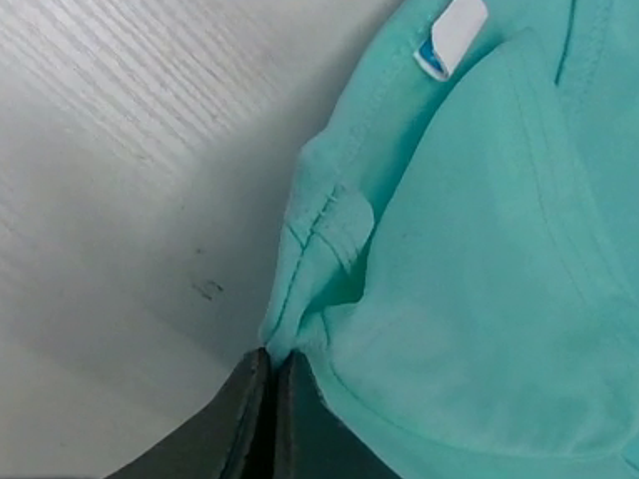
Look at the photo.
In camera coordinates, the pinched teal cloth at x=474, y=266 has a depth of 225 millimetres.
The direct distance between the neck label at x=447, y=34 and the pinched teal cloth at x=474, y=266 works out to 76 millimetres.
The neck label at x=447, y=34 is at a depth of 216 millimetres.
